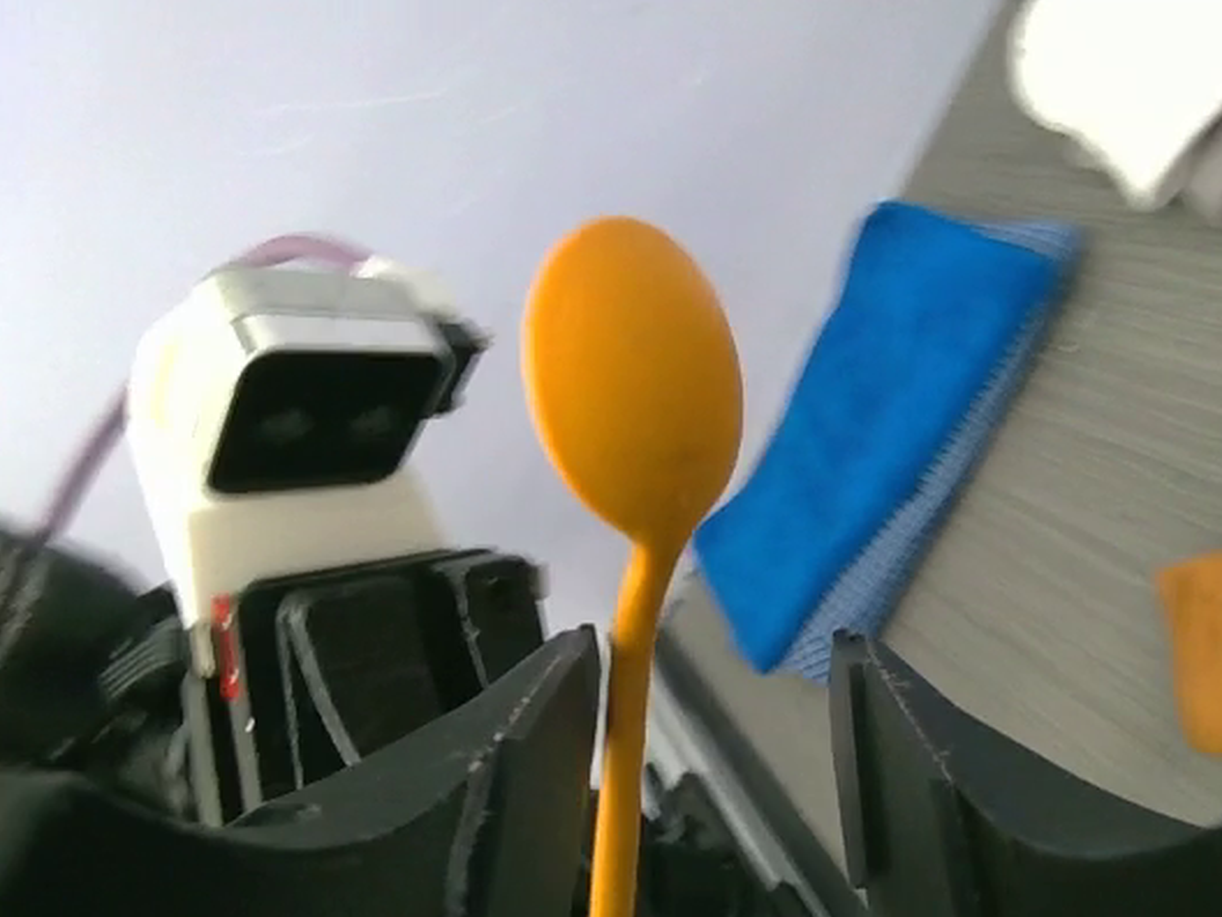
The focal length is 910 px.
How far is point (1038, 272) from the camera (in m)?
0.492
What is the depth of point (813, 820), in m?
0.546
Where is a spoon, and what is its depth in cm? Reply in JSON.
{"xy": [632, 387], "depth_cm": 12.4}
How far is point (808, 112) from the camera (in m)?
0.703
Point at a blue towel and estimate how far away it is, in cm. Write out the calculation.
Location: (922, 353)
Edges: (750, 661), (983, 226)
Apparent size = √((983 - 750)² + (661 - 226)²) = 493 px
Actual size ≈ 29.4 cm
Distance = focal length · actual size / apparent size = 910 · 29.4 / 493 = 54.3 cm
